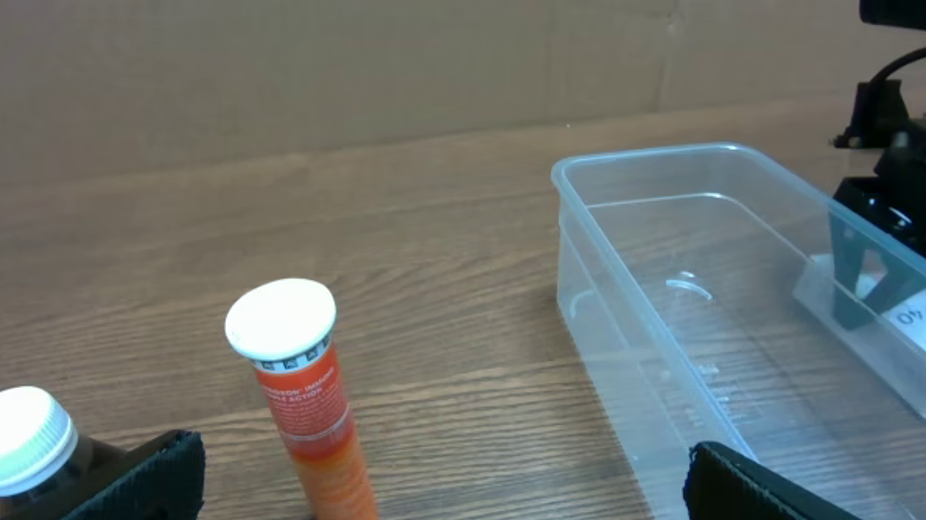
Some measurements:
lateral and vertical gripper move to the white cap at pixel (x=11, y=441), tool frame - left: 13 centimeters and down: 4 centimeters
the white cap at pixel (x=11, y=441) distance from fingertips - 15 centimeters
